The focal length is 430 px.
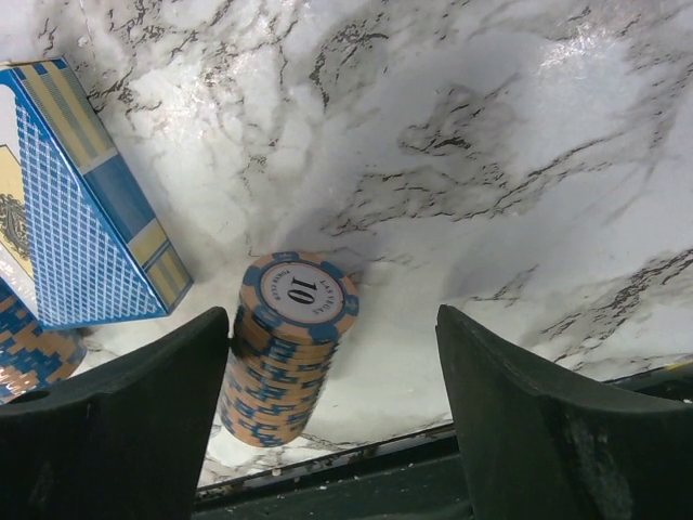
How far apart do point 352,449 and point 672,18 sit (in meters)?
0.22

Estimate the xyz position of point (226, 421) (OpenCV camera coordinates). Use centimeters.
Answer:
(-4.8, 6.2, 16.6)

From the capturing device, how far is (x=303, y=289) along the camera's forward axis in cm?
14.1

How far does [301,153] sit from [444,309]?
2.69 inches

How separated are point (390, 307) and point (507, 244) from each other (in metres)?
0.05

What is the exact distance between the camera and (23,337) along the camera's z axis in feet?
0.56

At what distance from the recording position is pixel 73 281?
0.16 meters

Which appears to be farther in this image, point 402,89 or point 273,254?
point 273,254

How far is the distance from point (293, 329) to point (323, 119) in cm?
6.4

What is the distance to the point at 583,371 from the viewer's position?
169mm

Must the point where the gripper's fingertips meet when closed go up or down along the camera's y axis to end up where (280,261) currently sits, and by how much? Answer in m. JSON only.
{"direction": "up", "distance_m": 0.020}

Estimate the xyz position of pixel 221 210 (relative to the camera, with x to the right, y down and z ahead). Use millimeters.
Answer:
(-46, -19, 153)

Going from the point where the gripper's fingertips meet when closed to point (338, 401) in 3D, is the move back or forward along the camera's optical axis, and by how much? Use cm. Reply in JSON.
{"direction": "forward", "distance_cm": 5.6}

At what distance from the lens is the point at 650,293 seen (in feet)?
0.47

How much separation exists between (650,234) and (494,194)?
0.05 meters

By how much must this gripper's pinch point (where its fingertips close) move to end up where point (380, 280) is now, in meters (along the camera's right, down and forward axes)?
(0.017, -0.013, 0.010)

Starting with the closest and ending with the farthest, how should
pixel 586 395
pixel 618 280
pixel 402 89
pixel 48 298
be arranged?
pixel 586 395 → pixel 402 89 → pixel 618 280 → pixel 48 298

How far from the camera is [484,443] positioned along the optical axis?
97 mm

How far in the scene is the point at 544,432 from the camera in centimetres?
6.6

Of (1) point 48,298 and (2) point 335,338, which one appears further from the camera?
(1) point 48,298

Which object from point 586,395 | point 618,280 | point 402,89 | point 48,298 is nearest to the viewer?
point 586,395

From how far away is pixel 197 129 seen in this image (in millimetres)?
137

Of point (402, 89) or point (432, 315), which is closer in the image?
point (402, 89)

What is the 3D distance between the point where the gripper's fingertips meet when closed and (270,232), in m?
0.04

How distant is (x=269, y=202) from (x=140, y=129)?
0.159ft

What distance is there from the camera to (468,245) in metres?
0.14

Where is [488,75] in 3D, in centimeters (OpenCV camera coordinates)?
(3.8, -5.1, 11.4)
